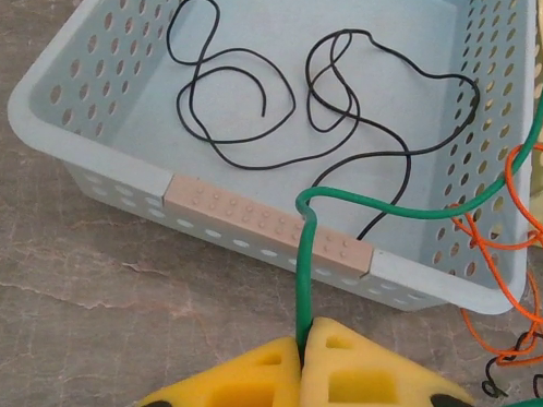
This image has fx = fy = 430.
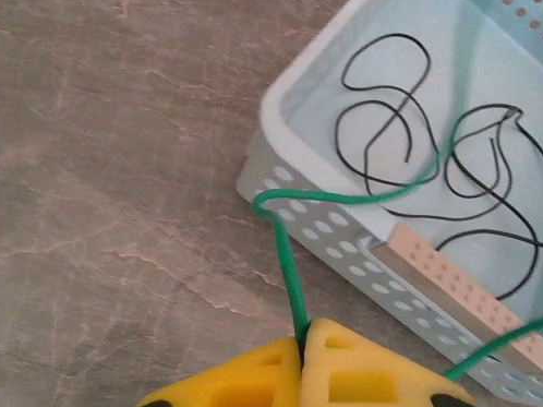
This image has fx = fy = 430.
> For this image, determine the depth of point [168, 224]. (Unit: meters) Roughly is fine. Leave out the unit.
0.21
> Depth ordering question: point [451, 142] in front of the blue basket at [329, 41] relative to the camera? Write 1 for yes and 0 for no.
0
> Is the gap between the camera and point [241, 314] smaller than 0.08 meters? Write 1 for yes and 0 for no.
0
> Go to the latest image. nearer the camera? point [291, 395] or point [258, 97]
point [291, 395]
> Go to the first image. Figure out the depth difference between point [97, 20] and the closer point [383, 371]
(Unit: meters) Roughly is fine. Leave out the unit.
0.12
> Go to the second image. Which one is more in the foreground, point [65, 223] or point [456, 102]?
point [65, 223]
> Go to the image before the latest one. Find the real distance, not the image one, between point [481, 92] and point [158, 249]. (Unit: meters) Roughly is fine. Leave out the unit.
0.21
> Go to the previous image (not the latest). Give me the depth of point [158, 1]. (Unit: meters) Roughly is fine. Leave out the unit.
0.24
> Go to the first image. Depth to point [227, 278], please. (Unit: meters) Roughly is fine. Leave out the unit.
0.23
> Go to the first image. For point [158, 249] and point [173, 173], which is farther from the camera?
point [158, 249]
